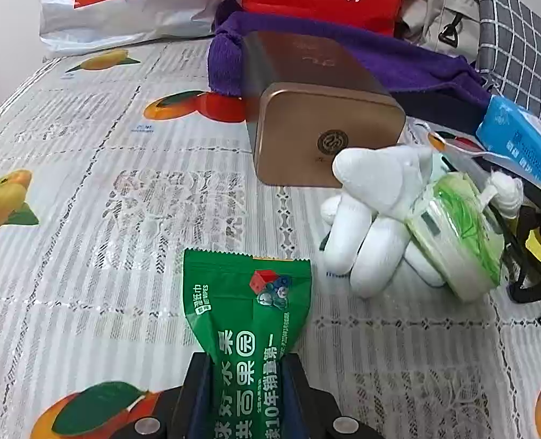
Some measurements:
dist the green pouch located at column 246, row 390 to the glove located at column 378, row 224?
Somewhere around 3.6 inches.
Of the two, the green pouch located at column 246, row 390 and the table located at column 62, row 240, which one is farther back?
Probably the table.
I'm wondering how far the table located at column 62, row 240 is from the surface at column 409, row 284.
It comes to 7.2 inches.
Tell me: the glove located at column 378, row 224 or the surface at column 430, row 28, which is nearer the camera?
The glove located at column 378, row 224 sits closer.
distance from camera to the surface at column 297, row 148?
Somewhere near 7.0 inches.
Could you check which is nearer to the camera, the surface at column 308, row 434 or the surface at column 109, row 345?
Closer: the surface at column 308, row 434
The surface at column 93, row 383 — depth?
About 4.1 inches from the camera.
